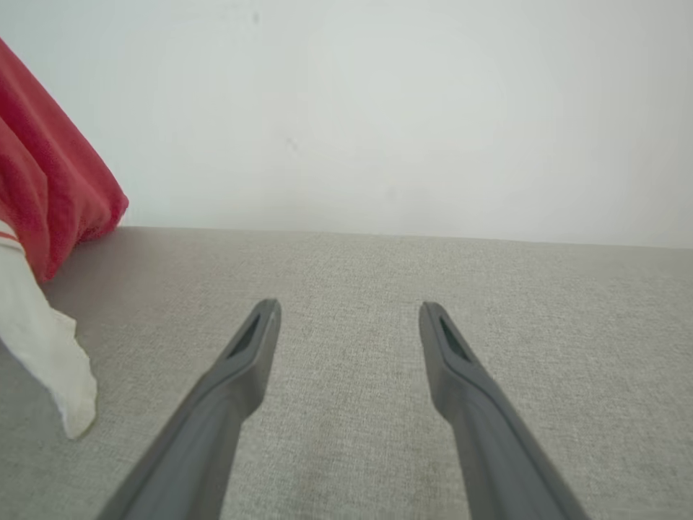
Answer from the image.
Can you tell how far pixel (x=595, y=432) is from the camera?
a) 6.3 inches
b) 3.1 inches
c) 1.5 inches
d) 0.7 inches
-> a
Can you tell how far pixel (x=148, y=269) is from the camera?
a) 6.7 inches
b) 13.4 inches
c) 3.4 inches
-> b
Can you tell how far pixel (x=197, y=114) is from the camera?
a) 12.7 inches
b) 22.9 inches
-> b
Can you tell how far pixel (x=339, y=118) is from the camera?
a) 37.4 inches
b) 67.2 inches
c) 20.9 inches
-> c
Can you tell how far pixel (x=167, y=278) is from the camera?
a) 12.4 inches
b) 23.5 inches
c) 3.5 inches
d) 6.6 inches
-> a
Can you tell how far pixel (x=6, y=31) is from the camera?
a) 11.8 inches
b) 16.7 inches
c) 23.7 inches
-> c
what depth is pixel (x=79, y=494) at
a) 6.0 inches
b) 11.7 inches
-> a
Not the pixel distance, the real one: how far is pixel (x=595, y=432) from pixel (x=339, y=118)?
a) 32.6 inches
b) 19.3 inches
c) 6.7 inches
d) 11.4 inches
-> b
